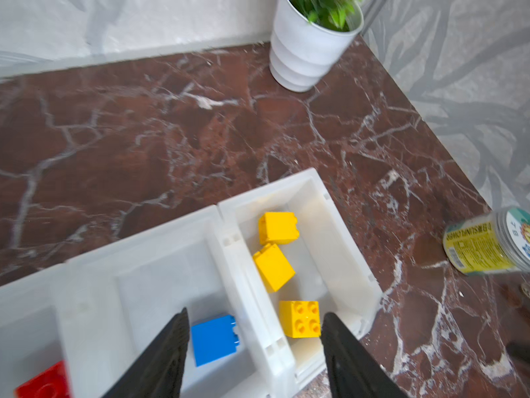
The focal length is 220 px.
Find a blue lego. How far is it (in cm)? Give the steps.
Location: (215, 340)
Opposite edges: (193, 346), (234, 333)
Size in the image = √((234 − 193)² + (346 − 333)²) = 43 px
Real size ≈ 3.9 cm
Distance = focal length × real size / size in the image = 220 × 3.9 / 43 = 20.0 cm
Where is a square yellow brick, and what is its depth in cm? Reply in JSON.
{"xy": [277, 223], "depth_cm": 26.9}
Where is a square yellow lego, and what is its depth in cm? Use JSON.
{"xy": [275, 268], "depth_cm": 24.8}
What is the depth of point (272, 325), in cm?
18.6
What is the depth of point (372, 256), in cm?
32.9
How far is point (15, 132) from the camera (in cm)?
26.4
